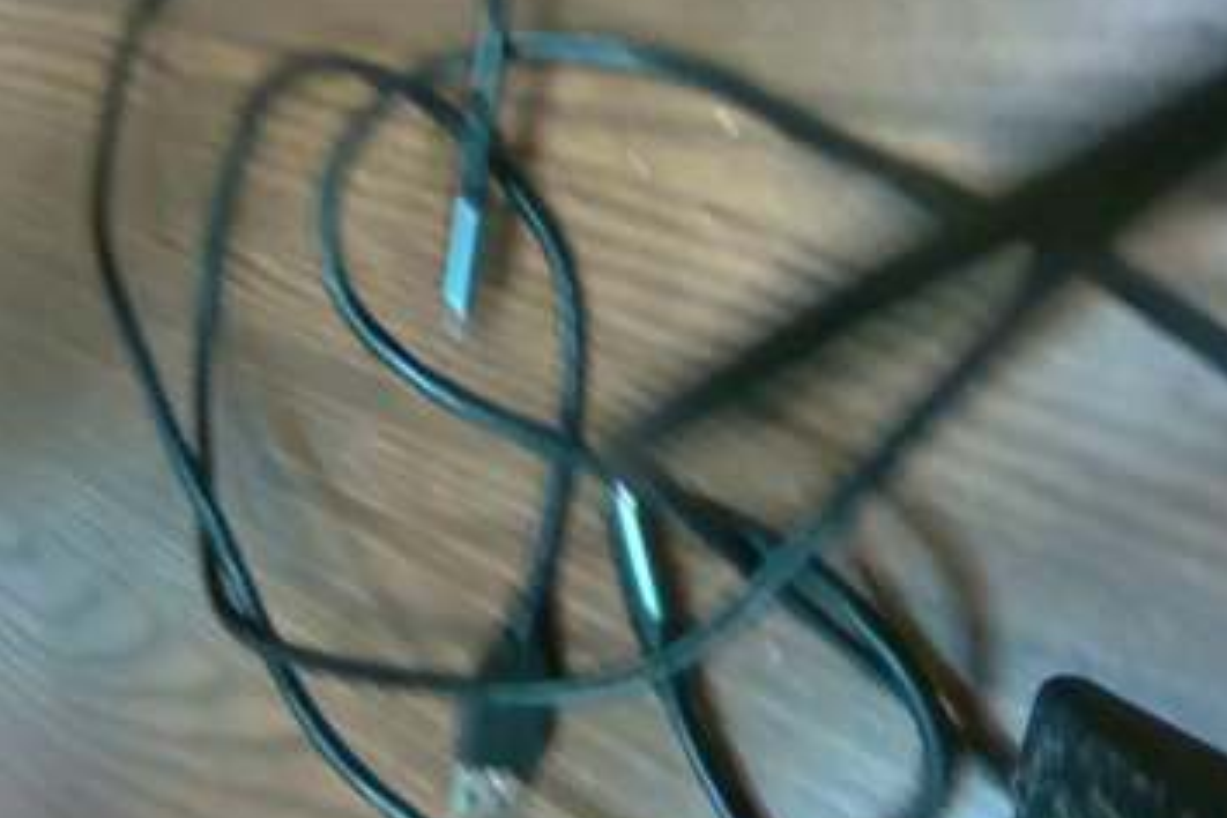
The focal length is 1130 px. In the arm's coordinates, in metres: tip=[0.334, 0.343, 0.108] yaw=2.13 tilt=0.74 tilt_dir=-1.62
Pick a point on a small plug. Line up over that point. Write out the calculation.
Small plug: pixel (500, 726)
Spot straight below the gripper: (894, 513)
Error right in the image ≈ -0.074 m
Error up in the image ≈ -0.050 m
Image right, in the arm's axes = (cos(yaw), sin(yaw)) = (cos(2.13), sin(2.13)) = (-0.531, 0.848)
Image up, in the arm's axes = (-sin(yaw), cos(yaw)) = (-0.848, -0.531)
Move = error right · image right + error up · image up = -0.074 · (-0.531, 0.848) + (-0.050) · (-0.848, -0.531) = (0.082, -0.036) m
New position = tip + move = (0.334, 0.343) + (0.082, -0.036) = (0.416, 0.307) m
Length of the move = √(0.082² + (-0.036)²) = 0.090 m
Lined up before the move (within 0.02 m)? 0.090 ≥ 0.02, so no
